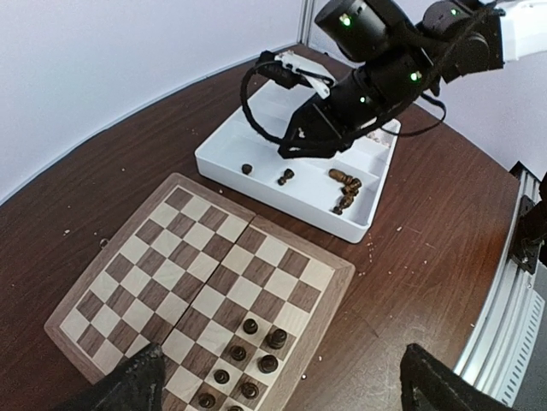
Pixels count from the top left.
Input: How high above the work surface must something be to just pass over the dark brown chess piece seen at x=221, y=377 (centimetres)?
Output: 3.2 centimeters
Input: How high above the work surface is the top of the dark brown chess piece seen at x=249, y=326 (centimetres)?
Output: 4.0 centimeters
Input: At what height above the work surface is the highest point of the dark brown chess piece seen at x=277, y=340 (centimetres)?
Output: 6.2 centimeters
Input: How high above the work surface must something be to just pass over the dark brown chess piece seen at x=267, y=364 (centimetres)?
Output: 4.5 centimeters
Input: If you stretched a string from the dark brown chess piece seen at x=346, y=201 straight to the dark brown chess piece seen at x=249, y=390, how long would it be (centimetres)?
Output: 27.9 centimeters
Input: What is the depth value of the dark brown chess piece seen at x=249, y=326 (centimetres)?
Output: 27.9 centimeters
